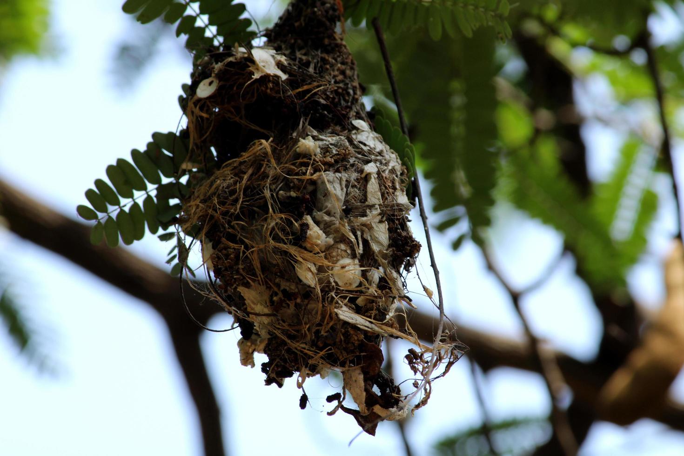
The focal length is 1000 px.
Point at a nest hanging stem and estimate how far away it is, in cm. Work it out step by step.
Location: (416, 182)
Endpoints: (375, 17), (435, 354)
Apparent size = sqrt((435 - 375)^2 + (354 - 17)^2) = 342 px
Actual size: about 12.0 cm
Distance from the camera = focal length * actual size / apparent size = 1000 * 12.0 / 342 = 35.1 cm
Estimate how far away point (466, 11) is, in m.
0.361
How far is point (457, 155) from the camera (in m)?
0.478
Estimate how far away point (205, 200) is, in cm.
34.2
